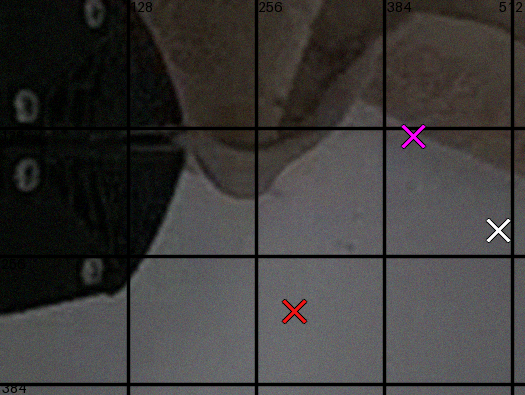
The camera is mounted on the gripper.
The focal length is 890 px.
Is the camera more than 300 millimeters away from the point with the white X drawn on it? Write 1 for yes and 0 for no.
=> 1
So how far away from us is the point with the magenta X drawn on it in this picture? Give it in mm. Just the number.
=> 374
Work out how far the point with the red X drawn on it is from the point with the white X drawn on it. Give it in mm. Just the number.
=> 107
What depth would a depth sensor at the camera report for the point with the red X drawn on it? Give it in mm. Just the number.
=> 380
